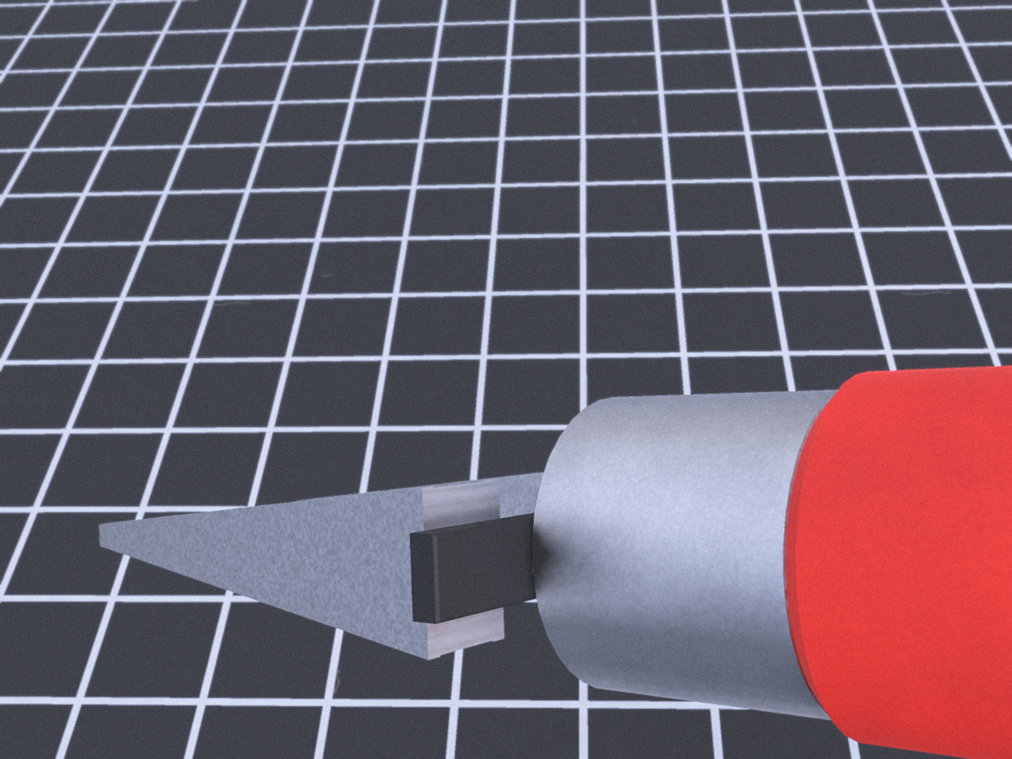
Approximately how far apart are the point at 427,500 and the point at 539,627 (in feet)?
1.121

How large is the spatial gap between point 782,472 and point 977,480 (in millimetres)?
32

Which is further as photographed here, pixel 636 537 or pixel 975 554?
pixel 636 537

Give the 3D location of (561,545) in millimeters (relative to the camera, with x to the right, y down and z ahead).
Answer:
(10, 29, 220)

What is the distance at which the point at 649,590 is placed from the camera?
21.0 cm

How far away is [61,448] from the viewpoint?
25.10 inches

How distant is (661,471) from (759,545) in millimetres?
23

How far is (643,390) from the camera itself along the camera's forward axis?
0.645m

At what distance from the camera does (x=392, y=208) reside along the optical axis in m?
0.772

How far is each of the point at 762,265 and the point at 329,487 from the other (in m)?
0.277

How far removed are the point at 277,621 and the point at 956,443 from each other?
416 mm

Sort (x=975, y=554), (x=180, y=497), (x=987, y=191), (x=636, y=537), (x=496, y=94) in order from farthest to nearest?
(x=496, y=94), (x=987, y=191), (x=180, y=497), (x=636, y=537), (x=975, y=554)

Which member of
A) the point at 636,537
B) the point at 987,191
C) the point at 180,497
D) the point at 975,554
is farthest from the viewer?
the point at 987,191

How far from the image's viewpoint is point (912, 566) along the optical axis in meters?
0.179

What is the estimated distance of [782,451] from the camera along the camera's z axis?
202 millimetres

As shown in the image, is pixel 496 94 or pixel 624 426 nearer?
pixel 624 426

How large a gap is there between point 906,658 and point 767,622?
23 millimetres

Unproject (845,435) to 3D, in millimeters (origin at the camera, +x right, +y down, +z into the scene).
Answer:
(52, 9, 194)

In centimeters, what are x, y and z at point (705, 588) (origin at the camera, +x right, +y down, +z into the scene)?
(3.2, 3.3, 20.3)

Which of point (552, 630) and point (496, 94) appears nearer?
point (552, 630)

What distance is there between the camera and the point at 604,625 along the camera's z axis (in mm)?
218

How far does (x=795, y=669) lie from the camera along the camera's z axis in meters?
0.198

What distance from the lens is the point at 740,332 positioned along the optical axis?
672 millimetres
